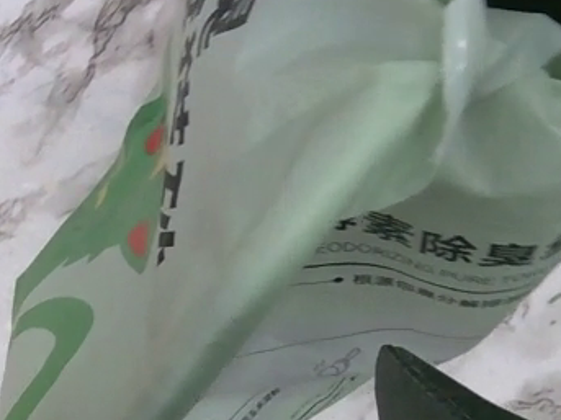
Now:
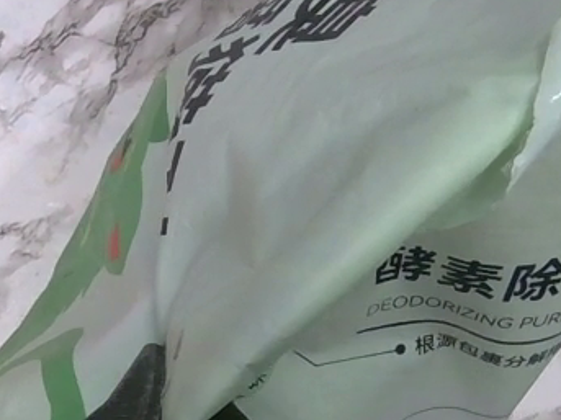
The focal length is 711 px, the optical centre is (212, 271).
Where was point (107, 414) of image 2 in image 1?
on the gripper
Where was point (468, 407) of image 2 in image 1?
moved
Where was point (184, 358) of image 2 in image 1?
moved
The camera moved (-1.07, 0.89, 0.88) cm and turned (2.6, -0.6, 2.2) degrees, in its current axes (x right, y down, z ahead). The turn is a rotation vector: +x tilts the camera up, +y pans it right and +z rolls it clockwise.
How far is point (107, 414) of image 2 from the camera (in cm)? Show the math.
In image 1: it moves with the camera, so can't triangulate
Depth by eye ≈ 10.3 cm
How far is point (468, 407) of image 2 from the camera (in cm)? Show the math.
In image 1: it moved, so can't triangulate
Depth by eye ≈ 16.3 cm
